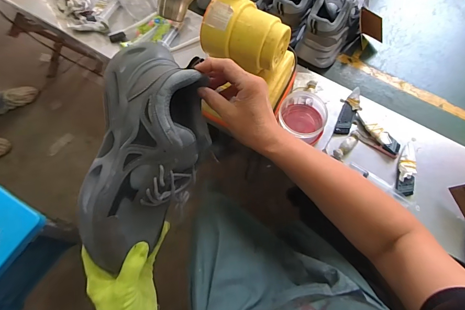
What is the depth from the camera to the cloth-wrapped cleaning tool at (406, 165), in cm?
63.5
